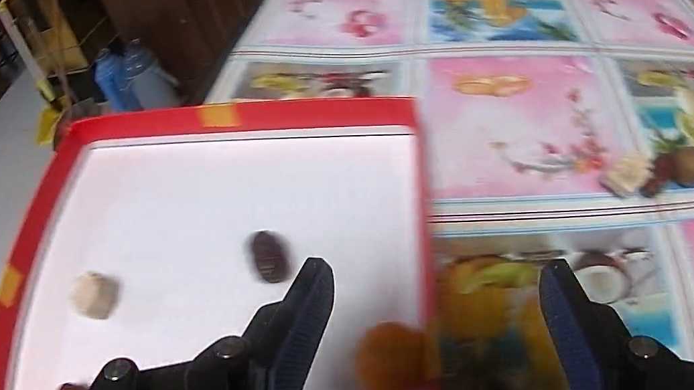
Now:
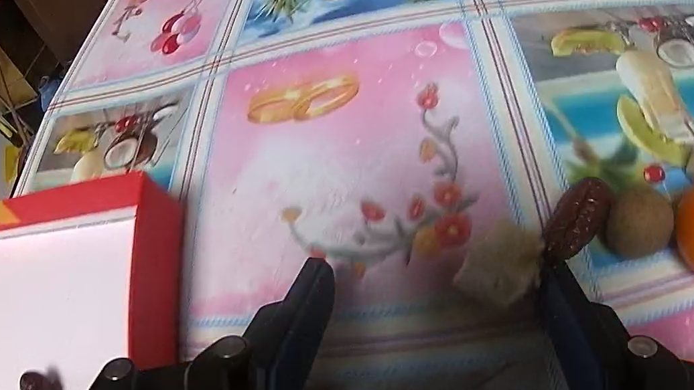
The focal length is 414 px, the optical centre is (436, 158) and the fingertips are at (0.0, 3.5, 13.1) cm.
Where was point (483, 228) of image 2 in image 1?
[611, 162]
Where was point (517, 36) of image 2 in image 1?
[619, 70]
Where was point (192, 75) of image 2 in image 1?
[394, 55]
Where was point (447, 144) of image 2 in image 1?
[588, 121]
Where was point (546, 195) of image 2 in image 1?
[643, 151]
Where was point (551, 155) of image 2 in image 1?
[643, 134]
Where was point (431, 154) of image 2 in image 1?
[578, 124]
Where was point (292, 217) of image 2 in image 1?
[499, 147]
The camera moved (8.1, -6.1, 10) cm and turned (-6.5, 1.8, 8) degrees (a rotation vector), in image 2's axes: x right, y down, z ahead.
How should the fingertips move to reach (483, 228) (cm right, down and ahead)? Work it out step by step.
Match in image 1: (611, 162)
Lens distortion: small
Without the rotation = (611, 162) rotated by (6.5, -1.8, -8) degrees = (593, 92)
Disparity in y = 92 - 228 = -136 px
Pixels from centre = 92 - 158 = -66 px
Depth = (focal length · move down - pixels from centre · move ahead) / disparity = (414 · (-6.1) - (-66) · 10) / (-136) = (-2525.4 - (-660)) / (-136) = -1865.4 / (-136) = 13.7 cm
Right of the camera = (x - centre x) · depth / focal length = (483 - 436) · 13.7 / 414 = 1.6 cm
Down from the camera = (y - centre y) · depth / focal length = (228 - 158) · 13.7 / 414 = 2.3 cm
From the fingertips = (right, down, depth) - fingertips = (1.6, 2.3, 13.7) - (0.0, 3.5, 13.1) = (1.6, -1.2, 0.6) cm
Between the fingers? maybe
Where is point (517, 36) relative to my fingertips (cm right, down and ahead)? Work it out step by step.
Match in image 1: (619, 70)
Lens distortion: too large to triangulate
Estimated depth ≈ 18.4 cm
Right of the camera ≈ 3.8 cm
Down from the camera ≈ -5.7 cm
From the fingertips = (right, down, depth) - fingertips = (3.8, -5.7, 18.4) - (0.0, 3.5, 13.1) = (3.8, -9.2, 5.3) cm
Between the fingers? no
